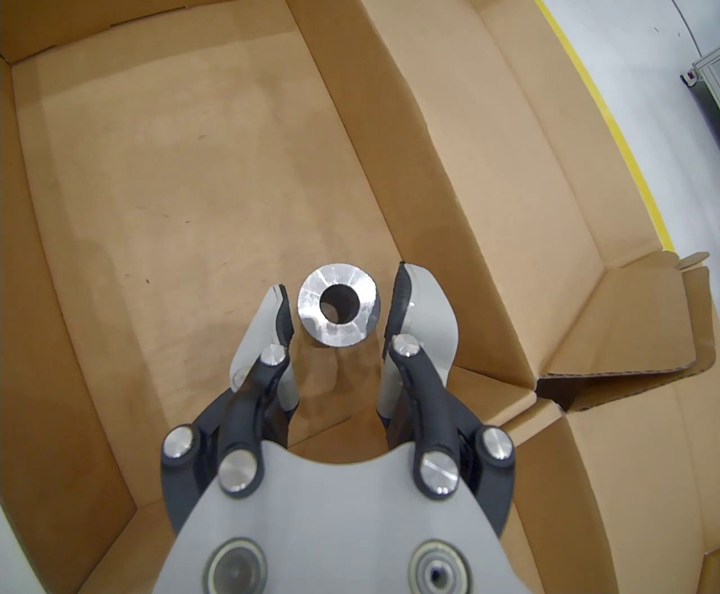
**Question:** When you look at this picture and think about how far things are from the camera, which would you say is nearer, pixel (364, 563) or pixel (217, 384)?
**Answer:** Pixel (364, 563) sits closer.

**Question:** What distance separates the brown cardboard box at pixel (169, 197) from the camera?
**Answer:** The camera is 162 mm from the brown cardboard box at pixel (169, 197).

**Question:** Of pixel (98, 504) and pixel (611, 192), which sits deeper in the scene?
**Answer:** It would be pixel (611, 192).

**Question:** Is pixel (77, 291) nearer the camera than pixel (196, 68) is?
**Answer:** Yes.

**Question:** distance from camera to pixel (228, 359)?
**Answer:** Close to 158 mm.

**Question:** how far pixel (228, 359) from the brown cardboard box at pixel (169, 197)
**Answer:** Around 106 mm, point to point.

